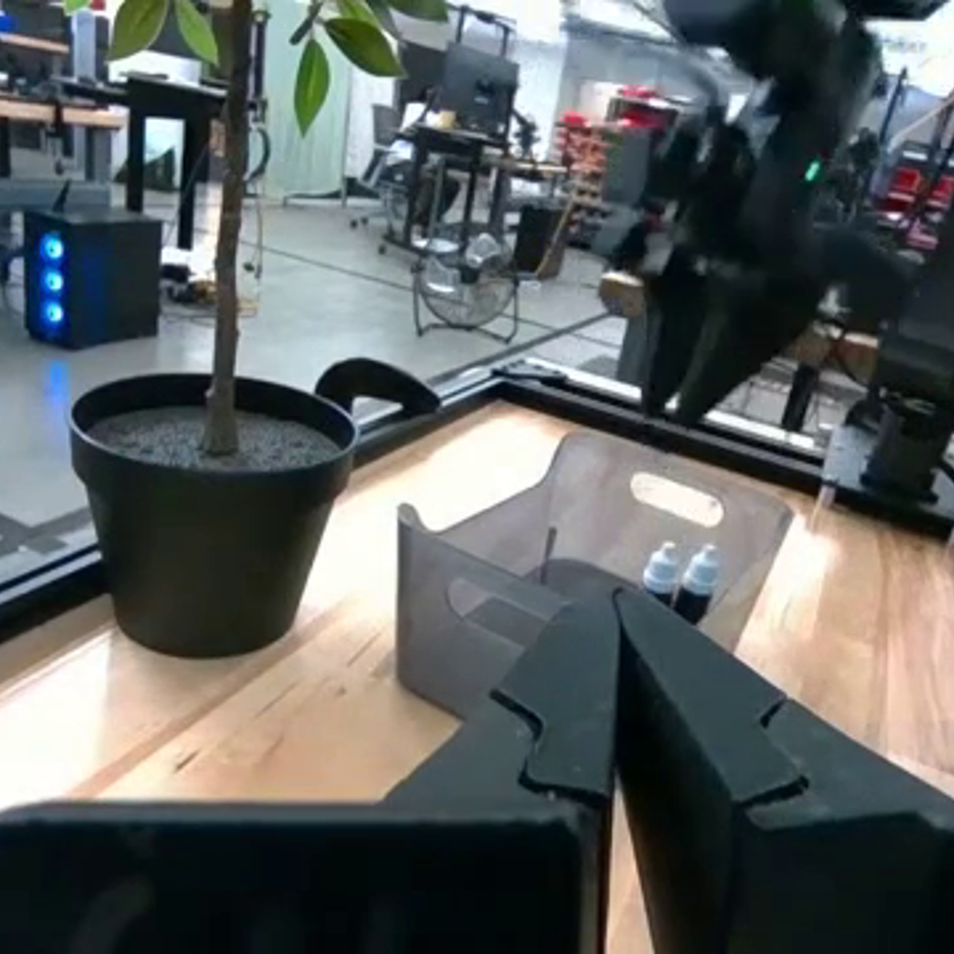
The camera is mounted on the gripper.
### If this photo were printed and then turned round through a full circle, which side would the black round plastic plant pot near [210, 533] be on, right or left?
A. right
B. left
B. left

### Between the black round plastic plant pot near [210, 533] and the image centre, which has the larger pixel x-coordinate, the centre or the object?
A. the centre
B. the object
A. the centre

